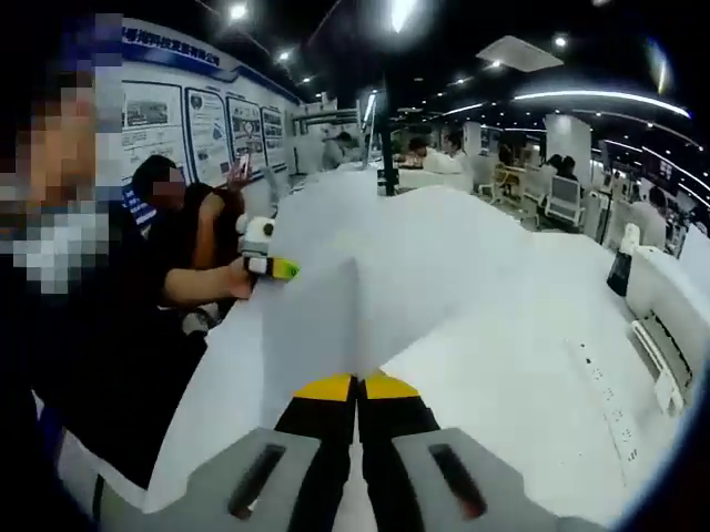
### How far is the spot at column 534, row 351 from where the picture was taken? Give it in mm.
246 millimeters.

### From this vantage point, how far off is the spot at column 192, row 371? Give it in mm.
263 millimeters.

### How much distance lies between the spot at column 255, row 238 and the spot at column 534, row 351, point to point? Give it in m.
0.476 meters.

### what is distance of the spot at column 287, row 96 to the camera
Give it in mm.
3730 millimeters.

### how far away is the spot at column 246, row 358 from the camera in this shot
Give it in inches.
11.3 inches.

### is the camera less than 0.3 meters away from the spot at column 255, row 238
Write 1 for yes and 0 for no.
0

